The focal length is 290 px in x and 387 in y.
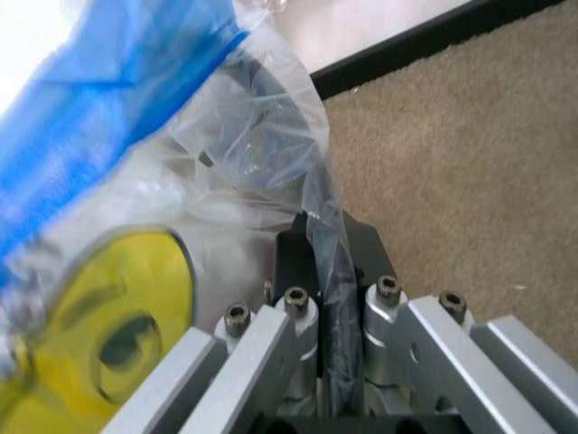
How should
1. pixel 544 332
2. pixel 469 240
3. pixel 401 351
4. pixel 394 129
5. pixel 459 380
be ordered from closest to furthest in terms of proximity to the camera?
1. pixel 459 380
2. pixel 401 351
3. pixel 544 332
4. pixel 469 240
5. pixel 394 129

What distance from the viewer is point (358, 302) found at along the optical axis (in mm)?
96

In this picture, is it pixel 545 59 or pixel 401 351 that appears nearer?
pixel 401 351

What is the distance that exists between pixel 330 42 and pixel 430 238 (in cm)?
26.9

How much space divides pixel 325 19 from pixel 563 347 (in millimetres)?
416

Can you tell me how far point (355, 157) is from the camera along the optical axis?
482 millimetres

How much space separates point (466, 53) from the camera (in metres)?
0.450

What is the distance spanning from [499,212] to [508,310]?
9.2cm

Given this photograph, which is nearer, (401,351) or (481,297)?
(401,351)

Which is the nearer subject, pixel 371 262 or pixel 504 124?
pixel 371 262

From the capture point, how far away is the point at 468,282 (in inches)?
14.19

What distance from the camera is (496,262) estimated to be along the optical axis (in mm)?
353

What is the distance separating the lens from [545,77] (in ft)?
1.290

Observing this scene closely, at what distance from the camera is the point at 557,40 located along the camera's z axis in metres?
0.401

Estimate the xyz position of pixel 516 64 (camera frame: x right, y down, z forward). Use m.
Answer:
(0.328, -0.165, 0.414)

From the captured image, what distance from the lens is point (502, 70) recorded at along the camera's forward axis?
0.420 metres

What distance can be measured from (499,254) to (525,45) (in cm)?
24.2

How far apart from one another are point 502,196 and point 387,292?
377 millimetres

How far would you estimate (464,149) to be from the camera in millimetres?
410

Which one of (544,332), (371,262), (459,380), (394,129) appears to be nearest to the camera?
(459,380)

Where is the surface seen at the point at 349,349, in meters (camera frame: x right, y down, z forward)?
(0.020, 0.031, 0.092)

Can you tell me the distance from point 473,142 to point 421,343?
16.42 inches

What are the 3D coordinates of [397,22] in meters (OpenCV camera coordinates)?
(0.167, -0.221, 0.437)
